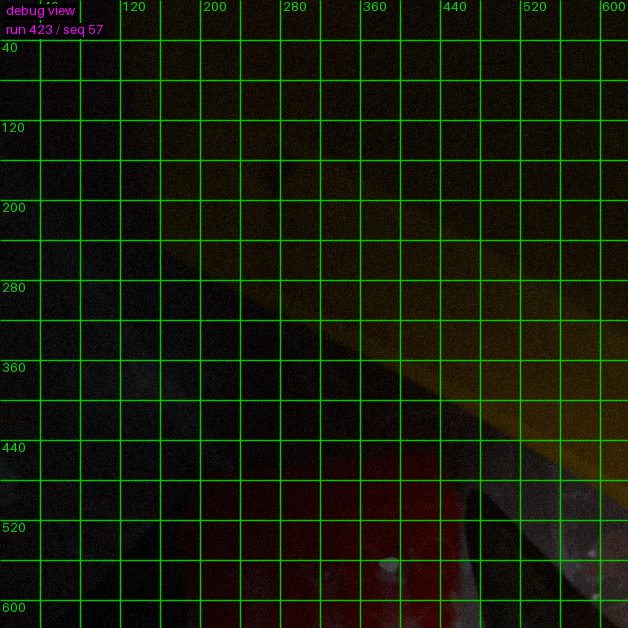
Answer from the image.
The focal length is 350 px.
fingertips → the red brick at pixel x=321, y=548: 1.9 centimetres
